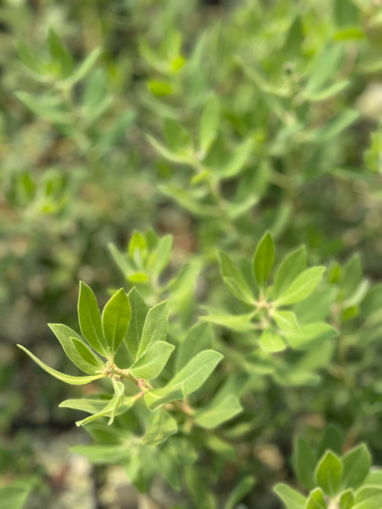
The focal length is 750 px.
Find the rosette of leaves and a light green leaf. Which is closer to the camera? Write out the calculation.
Rosette of leaves: at (275, 313), depth ≈ 40.7 cm
Light green leaf: at (62, 375), depth ≈ 33.9 cm
Compare the depths: 33.9 < 40.7
Closer to the camera: light green leaf
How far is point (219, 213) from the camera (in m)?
0.526
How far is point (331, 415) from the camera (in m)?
0.532
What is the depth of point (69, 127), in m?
0.539
